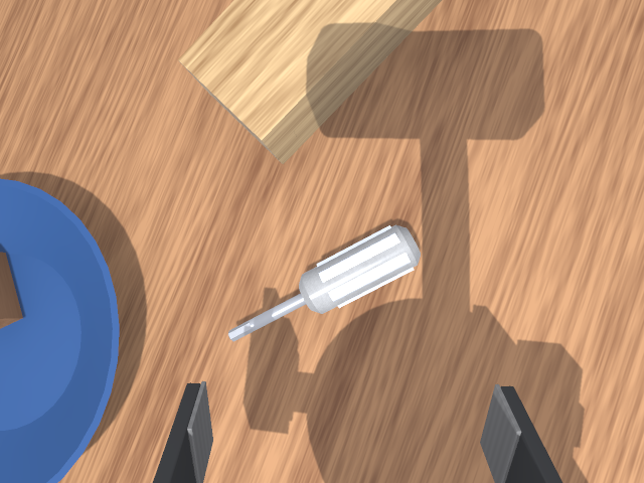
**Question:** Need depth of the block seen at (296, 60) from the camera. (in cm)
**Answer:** Estimated at 17.2 cm.

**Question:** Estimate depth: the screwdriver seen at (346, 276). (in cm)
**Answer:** Looks like 17.0 cm.

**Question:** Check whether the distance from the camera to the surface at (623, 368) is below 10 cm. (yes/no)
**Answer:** No.

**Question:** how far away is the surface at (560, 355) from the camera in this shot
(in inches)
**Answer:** Around 6.7 in.

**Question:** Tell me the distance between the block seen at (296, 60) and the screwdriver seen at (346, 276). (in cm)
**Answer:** That's roughly 8.3 cm.

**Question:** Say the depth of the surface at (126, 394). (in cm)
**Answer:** It's about 19.8 cm away.

